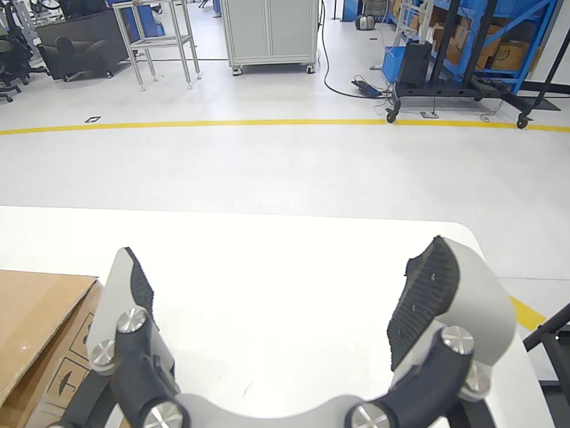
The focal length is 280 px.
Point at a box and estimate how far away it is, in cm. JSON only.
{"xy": [510, 55], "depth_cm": 228.8}
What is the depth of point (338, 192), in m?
1.521
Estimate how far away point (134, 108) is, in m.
2.673
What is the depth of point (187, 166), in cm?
184.7
